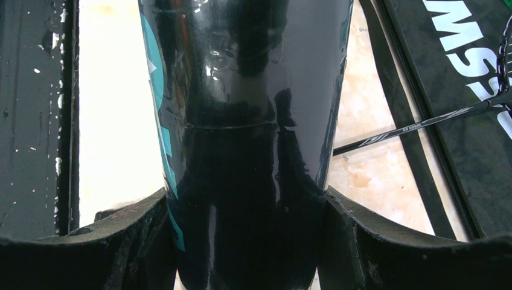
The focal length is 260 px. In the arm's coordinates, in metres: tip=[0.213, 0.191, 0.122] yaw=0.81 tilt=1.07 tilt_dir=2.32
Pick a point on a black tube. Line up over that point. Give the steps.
Black tube: pixel (246, 57)
Where the gripper would land: (249, 182)
Error right in the image ≈ -0.011 m
Error up in the image ≈ 0.024 m
Image right, in the arm's axes = (cos(yaw), sin(yaw)) = (cos(0.81), sin(0.81)) = (0.689, 0.724)
Image up, in the arm's axes = (-sin(yaw), cos(yaw)) = (-0.724, 0.689)
Move = error right × image right + error up × image up = -0.011 × (0.689, 0.724) + 0.024 × (-0.724, 0.689) = (-0.025, 0.009) m
New position = tip + move = (0.213, 0.191) + (-0.025, 0.009) = (0.188, 0.200) m
Length of the move = √((-0.025)² + 0.009²) = 0.027 m
Lined up already (within 0.02 m)? 0.027 ≥ 0.02, so no
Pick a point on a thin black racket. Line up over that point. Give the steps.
Thin black racket: pixel (484, 104)
Where the gripper would land: (249, 182)
Error right in the image ≈ 0.249 m
Error up in the image ≈ 0.087 m
Image right, in the arm's axes = (cos(yaw), sin(yaw)) = (cos(0.81), sin(0.81)) = (0.689, 0.724)
Image up, in the arm's axes = (-sin(yaw), cos(yaw)) = (-0.724, 0.689)
Move = error right × image right + error up × image up = 0.249 × (0.689, 0.724) + 0.087 × (-0.724, 0.689) = (0.109, 0.240) m
New position = tip + move = (0.213, 0.191) + (0.109, 0.240) = (0.322, 0.431) m
Length of the move = √(0.109² + 0.240²) = 0.264 m
Lined up already (within 0.02 m)? 0.264 ≥ 0.02, so no
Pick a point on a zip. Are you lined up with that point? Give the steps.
Zip: pixel (473, 229)
Where the gripper would land: (249, 182)
Error right in the image ≈ 0.243 m
Error up in the image ≈ -0.039 m
Image right, in the arm's axes = (cos(yaw), sin(yaw)) = (cos(0.81), sin(0.81)) = (0.689, 0.724)
Image up, in the arm's axes = (-sin(yaw), cos(yaw)) = (-0.724, 0.689)
Move = error right × image right + error up × image up = 0.243 × (0.689, 0.724) + (-0.039) × (-0.724, 0.689) = (0.196, 0.149) m
New position = tip + move = (0.213, 0.191) + (0.196, 0.149) = (0.409, 0.340) m
Length of the move = √(0.196² + 0.149²) = 0.246 m
Lined up (within 0.02 m)? 0.246 ≥ 0.02, so no
